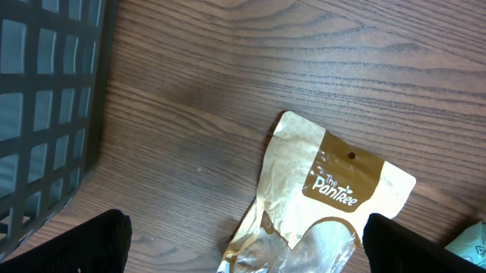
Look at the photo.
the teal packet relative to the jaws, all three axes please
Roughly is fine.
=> Expressed in the hand's own frame, the displacement to the teal packet is 223mm to the right, 134mm down and 101mm forward.
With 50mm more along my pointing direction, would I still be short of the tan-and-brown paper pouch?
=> yes
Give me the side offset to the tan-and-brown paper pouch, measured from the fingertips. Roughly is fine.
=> Compared with the fingertips, the tan-and-brown paper pouch sits off to the side by 78mm to the right.
